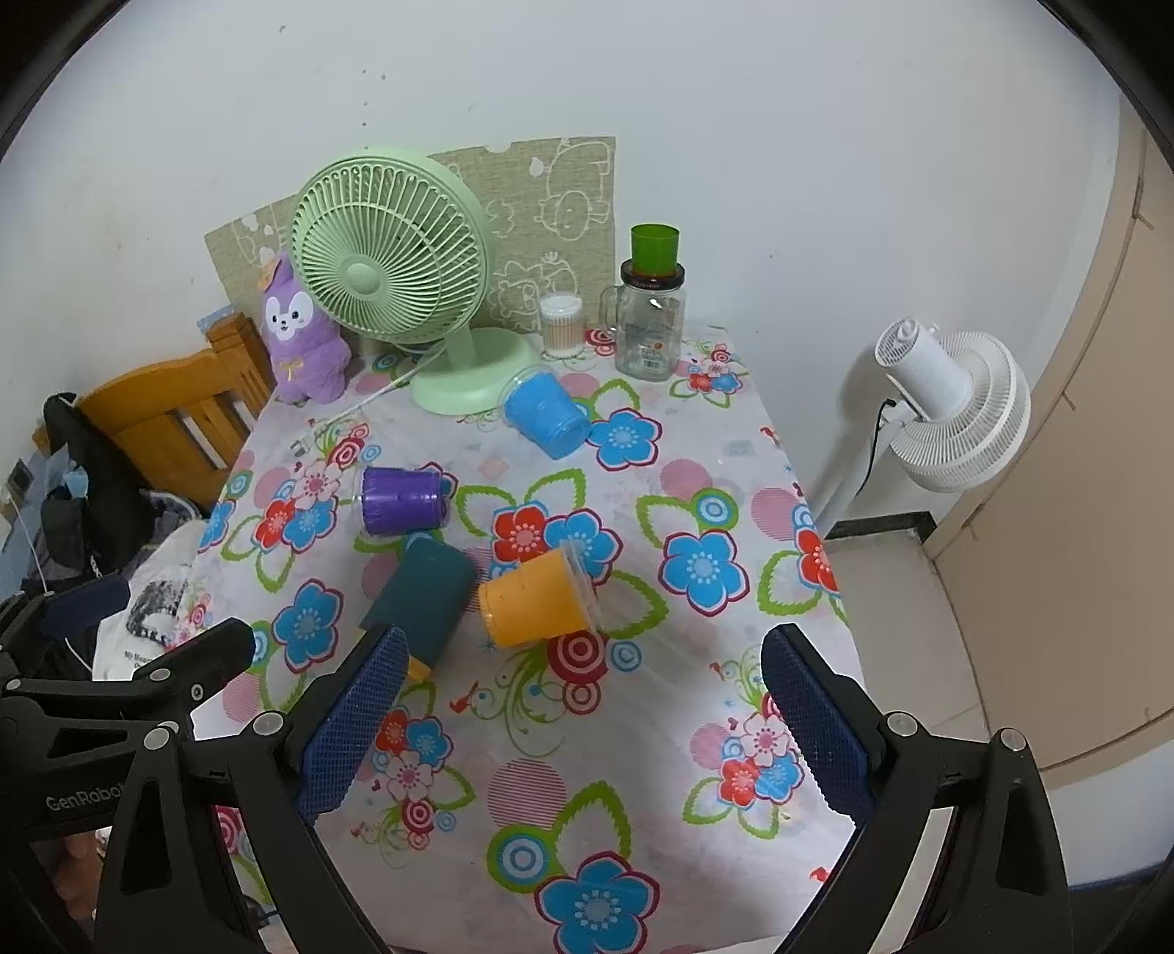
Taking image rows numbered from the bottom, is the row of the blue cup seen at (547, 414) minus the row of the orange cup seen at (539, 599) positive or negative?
positive
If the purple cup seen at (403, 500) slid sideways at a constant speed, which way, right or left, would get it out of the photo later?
right
